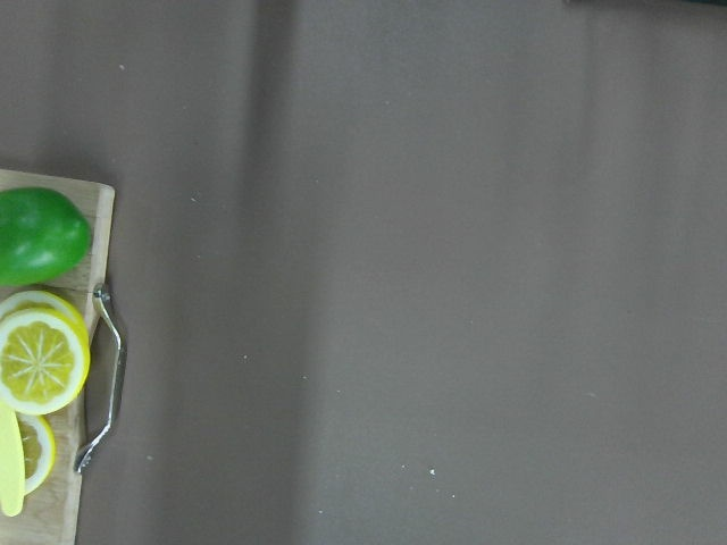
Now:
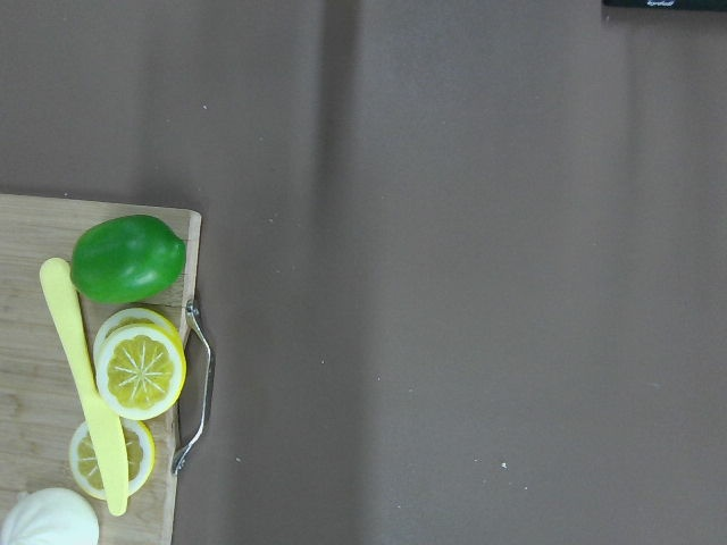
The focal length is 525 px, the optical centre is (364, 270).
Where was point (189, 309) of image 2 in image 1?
[96, 294]
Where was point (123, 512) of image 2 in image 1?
[18, 512]
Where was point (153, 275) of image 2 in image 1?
[49, 257]
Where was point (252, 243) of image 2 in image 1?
[172, 224]
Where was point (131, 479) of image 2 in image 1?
[27, 477]
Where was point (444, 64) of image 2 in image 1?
[391, 36]
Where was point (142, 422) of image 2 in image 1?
[41, 417]
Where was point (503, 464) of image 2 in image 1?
[432, 471]
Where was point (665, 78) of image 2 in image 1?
[625, 68]
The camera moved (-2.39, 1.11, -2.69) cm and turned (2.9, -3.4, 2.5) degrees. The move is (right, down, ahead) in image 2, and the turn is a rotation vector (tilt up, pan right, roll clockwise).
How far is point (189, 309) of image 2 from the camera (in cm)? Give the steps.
Match in image 1: (96, 294)
Lens distortion: small
Without the rotation = (96, 294) rotated by (-2.9, 3.4, -2.5) degrees = (135, 330)
Shift in x = 135 - 189 = -54 px
Pixels from centre = 135 - 364 = -229 px
Depth = (focal length × move right - pixels from centre × move ahead) / shift = (525 × (-2.39) - (-229) × (-2.69)) / (-54) = (-1254.75 - 616.01) / (-54) = -1870.76 / (-54) = 34.6 cm
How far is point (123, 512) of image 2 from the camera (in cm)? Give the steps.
Match in image 1: (18, 512)
Lens distortion: small
Without the rotation = (18, 512) rotated by (-2.9, 3.4, -2.5) degrees = (64, 550)
Shift in x = 64 - 123 = -59 px
Pixels from centre = 64 - 364 = -300 px
Depth = (focal length × move right - pixels from centre × move ahead) / shift = (525 × (-2.39) - (-300) × (-2.69)) / (-59) = (-1254.75 - 807) / (-59) = -2061.75 / (-59) = 34.9 cm
